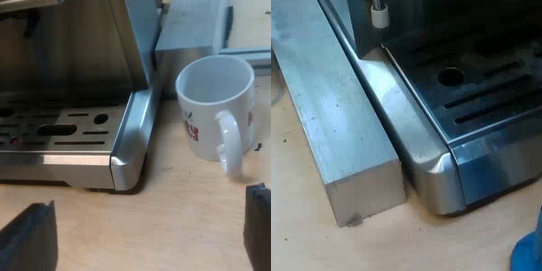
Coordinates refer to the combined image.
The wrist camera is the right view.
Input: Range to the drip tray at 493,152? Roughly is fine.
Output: Estimated at 0.35 metres.
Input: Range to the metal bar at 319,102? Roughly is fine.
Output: Estimated at 0.39 metres.
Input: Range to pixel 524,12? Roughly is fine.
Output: Estimated at 0.43 metres.
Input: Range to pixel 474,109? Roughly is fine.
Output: Estimated at 0.37 metres.
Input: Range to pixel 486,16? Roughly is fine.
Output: Estimated at 0.43 metres.
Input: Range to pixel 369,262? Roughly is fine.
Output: Estimated at 0.37 metres.
